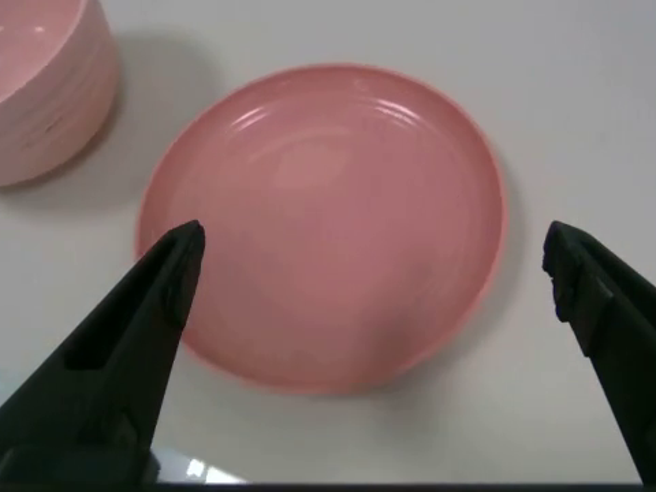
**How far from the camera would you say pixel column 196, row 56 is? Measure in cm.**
29.3 centimetres.

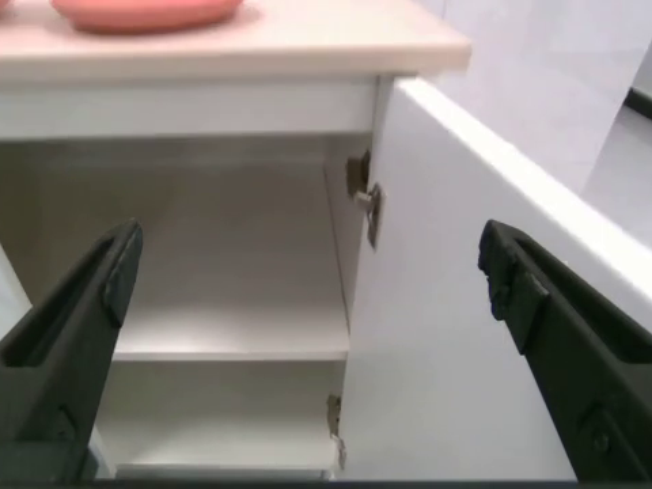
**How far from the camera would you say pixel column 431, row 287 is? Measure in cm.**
31.4 centimetres.

